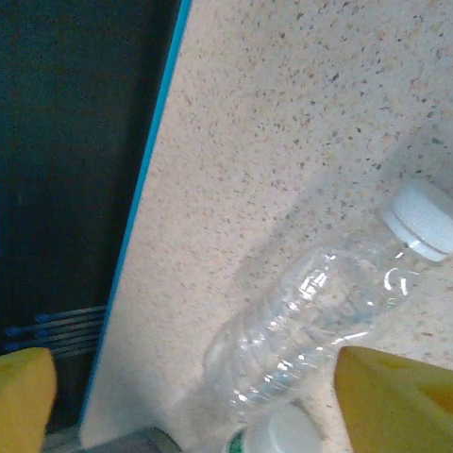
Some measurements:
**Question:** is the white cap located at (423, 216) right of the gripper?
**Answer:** Yes.

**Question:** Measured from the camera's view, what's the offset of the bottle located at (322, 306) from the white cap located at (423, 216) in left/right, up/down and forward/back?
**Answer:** Left: 15 mm, down: 50 mm, forward: 70 mm.

